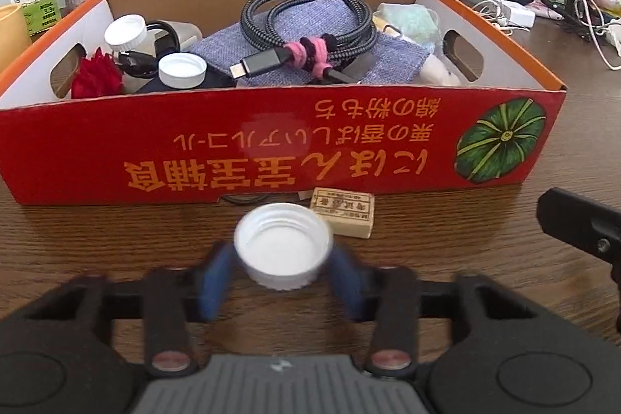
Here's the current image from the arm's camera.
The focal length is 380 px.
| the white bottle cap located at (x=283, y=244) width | 4 cm |
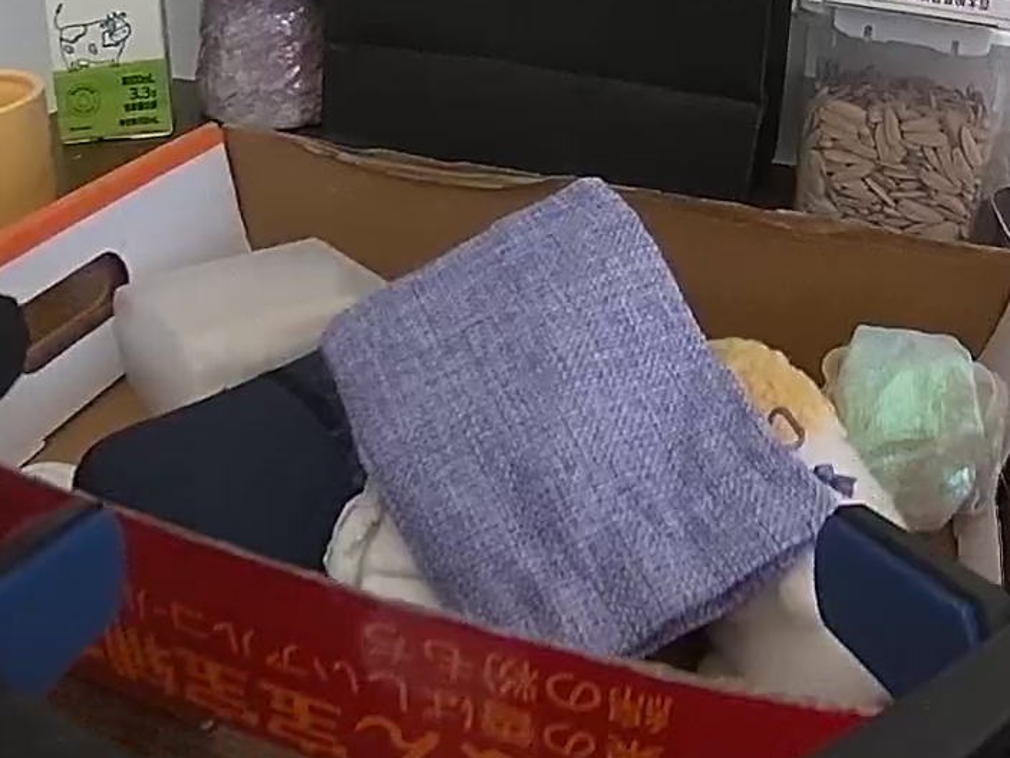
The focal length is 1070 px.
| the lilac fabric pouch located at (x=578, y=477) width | 9 cm |
